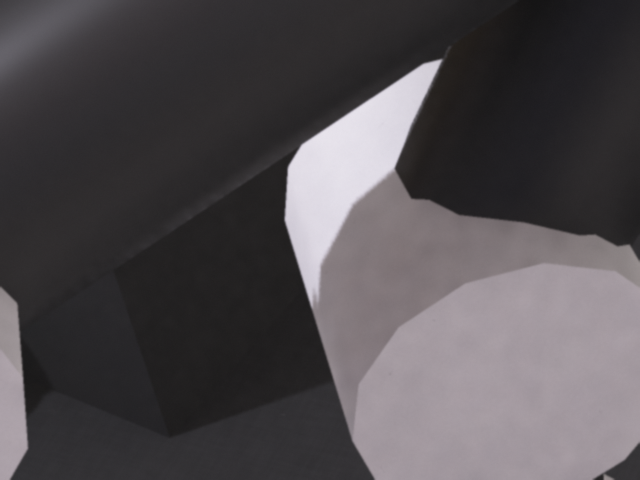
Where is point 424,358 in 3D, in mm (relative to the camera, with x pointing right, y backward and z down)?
(30, -439, 34)

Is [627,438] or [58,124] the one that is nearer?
[58,124]

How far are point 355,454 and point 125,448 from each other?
111 mm

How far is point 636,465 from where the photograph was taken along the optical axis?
67.3cm

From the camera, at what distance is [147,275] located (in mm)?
686

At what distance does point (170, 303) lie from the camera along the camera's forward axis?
0.705m

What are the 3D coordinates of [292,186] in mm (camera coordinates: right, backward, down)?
(-9, -519, -18)

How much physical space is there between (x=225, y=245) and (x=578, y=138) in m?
0.327

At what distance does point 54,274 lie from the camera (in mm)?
371

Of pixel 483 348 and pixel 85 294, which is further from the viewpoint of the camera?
pixel 85 294

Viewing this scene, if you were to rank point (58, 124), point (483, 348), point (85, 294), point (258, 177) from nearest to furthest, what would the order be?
point (58, 124), point (483, 348), point (85, 294), point (258, 177)

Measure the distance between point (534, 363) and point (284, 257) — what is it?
0.337m

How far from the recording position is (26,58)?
1.156 feet

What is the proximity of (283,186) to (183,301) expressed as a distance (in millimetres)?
84

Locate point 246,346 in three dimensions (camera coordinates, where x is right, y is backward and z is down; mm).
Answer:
(-36, -767, 53)

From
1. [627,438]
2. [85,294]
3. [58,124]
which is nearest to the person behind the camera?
[58,124]

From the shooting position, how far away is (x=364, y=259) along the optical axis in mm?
458

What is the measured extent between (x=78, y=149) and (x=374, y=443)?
0.149 meters

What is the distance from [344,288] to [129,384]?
0.279 m

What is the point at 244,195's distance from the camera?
2.402 ft

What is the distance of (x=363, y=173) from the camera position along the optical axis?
481 mm

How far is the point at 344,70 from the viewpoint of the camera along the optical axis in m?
0.366

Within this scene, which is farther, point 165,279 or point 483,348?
point 165,279
